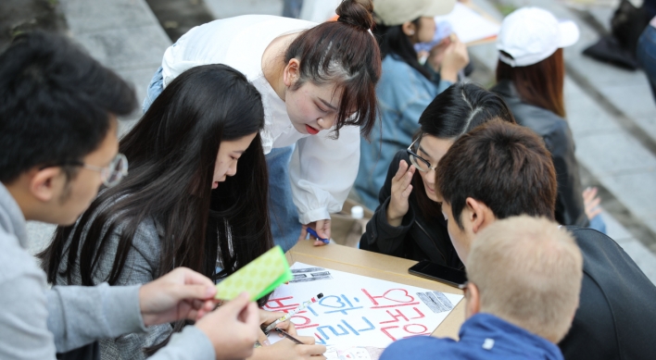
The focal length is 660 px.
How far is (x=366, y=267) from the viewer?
204 centimetres

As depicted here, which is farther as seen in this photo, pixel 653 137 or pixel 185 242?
pixel 653 137

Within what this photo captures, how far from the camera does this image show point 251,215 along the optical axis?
6.64ft

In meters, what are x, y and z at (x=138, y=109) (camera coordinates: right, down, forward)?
(-0.38, -0.14, 1.32)

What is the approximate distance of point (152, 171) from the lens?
173 centimetres

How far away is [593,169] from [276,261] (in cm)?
362

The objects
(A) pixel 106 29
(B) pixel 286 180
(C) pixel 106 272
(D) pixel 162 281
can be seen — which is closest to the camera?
(D) pixel 162 281

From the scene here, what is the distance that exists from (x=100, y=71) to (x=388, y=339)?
1.01m

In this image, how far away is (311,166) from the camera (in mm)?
2602

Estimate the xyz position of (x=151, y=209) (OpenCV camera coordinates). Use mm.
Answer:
(-452, 76, 1683)

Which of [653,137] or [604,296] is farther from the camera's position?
[653,137]

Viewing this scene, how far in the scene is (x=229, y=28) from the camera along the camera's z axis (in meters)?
2.31

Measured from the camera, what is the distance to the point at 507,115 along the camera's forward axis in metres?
2.22

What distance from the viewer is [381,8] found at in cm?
321

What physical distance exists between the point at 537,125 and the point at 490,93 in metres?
0.68

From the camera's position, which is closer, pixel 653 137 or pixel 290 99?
pixel 290 99

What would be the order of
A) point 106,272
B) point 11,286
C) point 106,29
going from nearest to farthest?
point 11,286
point 106,272
point 106,29

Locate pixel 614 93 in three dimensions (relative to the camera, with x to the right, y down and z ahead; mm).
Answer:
(2212, -672, 5066)

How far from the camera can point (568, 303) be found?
1.17 metres

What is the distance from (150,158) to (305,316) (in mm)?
606

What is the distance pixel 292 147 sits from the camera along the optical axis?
2592 millimetres

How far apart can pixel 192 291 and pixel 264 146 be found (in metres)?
0.94

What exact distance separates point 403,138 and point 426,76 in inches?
15.0
